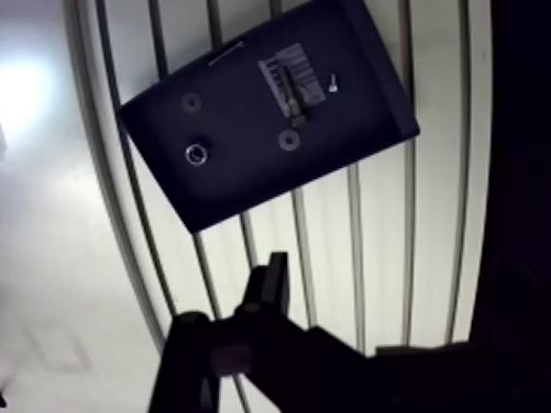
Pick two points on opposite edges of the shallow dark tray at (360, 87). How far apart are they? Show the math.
Physical size ≈ 12.8 cm
Opposite edges: (233, 40), (299, 186)
Size in pixels = √((299 - 233)² + (186 - 40)²) = 160 px
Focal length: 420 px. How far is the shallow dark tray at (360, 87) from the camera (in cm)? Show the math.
Depth = focal length × physical size / size in pixels = 420 × 12.8 / 160 = 33.6 cm
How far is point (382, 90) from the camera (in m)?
0.323
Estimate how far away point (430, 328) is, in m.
0.436
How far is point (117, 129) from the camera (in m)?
0.342
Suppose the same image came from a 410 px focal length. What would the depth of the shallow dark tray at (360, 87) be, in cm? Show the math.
Depth = focal length × physical size / size in pixels = 410 × 12.8 / 160 = 32.8 cm
